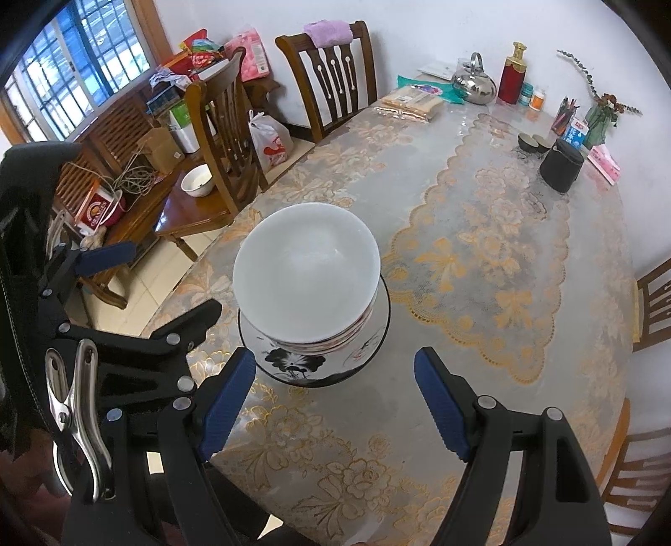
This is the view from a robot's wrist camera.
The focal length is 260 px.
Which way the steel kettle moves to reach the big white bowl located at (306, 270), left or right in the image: left.
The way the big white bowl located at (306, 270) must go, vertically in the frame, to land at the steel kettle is up.
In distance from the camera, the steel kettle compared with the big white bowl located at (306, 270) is farther.
